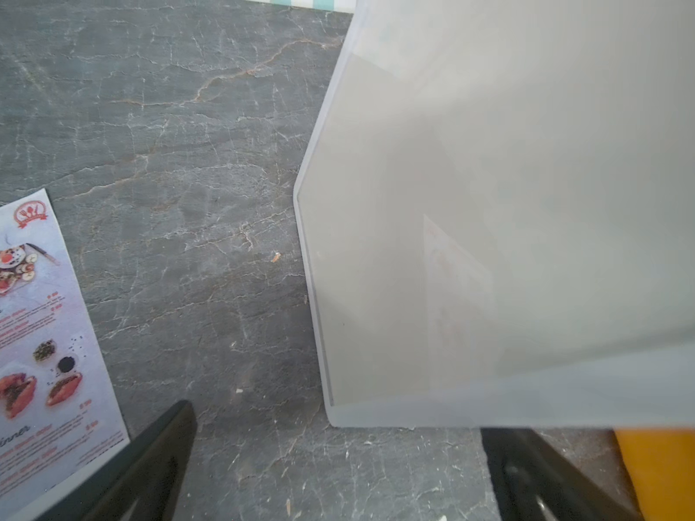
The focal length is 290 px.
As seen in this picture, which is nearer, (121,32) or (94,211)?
(94,211)

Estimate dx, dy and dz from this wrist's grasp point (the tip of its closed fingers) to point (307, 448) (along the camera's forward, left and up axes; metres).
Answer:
(0.084, 0.021, -0.060)

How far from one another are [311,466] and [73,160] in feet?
0.97

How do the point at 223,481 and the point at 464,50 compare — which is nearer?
the point at 464,50

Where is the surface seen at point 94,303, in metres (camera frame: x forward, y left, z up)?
(0.195, 0.176, -0.028)

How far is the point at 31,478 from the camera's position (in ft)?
0.51

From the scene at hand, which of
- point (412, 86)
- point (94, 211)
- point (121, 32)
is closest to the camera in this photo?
point (412, 86)

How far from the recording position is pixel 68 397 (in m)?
0.17

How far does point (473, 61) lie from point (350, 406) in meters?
0.17

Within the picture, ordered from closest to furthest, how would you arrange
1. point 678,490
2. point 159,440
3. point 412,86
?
point 159,440, point 412,86, point 678,490

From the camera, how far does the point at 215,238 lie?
0.743 ft

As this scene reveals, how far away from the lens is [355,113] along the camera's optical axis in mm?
135

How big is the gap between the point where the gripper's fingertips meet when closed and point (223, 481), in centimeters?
12.2

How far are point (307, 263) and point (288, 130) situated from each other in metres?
0.14

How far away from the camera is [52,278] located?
0.20 meters

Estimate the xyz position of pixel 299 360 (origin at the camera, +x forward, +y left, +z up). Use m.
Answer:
(0.200, 0.033, -0.064)

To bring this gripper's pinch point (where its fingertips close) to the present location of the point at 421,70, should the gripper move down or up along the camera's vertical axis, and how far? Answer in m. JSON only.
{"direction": "up", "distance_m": 0.107}

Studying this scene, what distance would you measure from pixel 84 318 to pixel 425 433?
239mm

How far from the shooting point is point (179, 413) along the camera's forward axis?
86mm

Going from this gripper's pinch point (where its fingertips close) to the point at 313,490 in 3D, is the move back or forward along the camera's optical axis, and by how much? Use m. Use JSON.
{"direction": "forward", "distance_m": 0.077}

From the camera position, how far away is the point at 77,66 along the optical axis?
0.28 meters

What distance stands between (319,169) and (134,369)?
16.9 centimetres

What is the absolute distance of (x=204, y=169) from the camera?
0.821 feet

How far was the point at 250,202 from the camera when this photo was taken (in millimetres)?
244

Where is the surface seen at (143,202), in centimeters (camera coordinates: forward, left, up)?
(23.0, 16.7, 4.5)

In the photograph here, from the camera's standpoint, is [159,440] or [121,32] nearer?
[159,440]

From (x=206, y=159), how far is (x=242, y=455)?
0.721ft
